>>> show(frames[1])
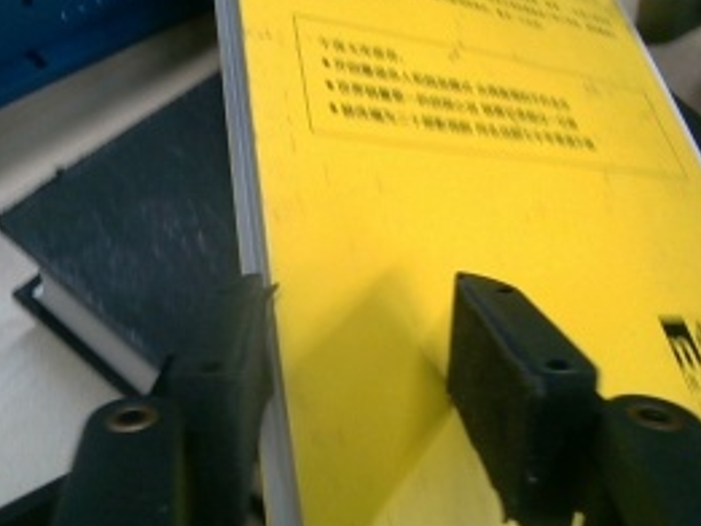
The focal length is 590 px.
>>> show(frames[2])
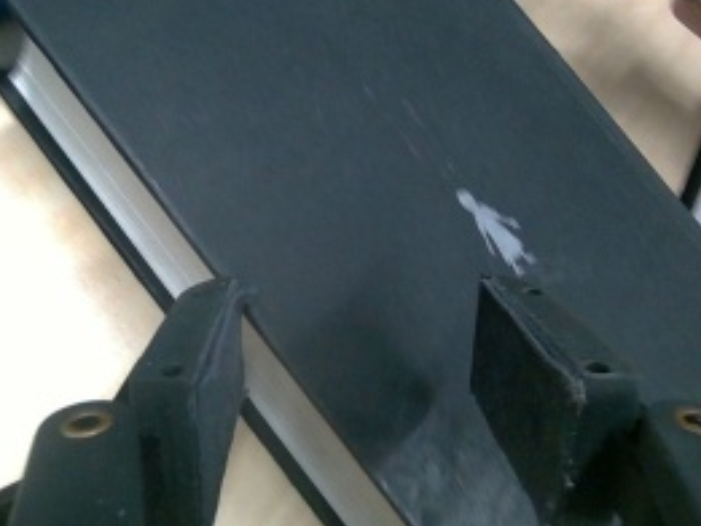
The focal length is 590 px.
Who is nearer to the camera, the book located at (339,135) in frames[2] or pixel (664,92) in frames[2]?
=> the book located at (339,135) in frames[2]
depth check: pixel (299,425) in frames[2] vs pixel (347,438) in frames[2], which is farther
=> pixel (299,425) in frames[2]
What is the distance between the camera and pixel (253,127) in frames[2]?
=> 4.3 in
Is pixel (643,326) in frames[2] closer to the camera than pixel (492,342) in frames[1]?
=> no
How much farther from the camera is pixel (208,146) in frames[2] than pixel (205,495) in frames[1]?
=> 1.2 in
